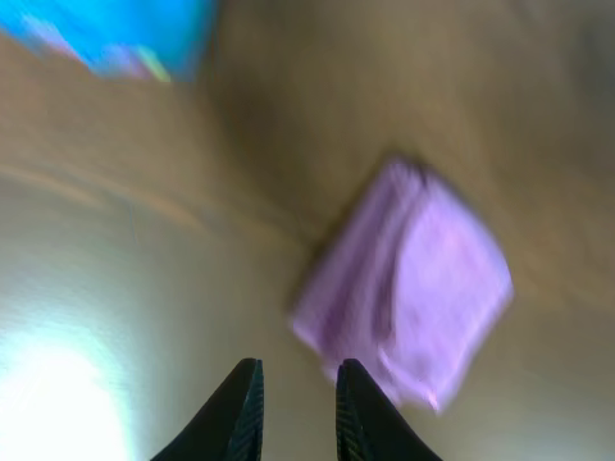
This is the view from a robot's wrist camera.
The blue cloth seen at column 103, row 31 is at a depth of 18 cm.
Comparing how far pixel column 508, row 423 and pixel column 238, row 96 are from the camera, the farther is pixel column 508, row 423.
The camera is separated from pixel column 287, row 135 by 29 cm.
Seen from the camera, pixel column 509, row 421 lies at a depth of 37 cm.
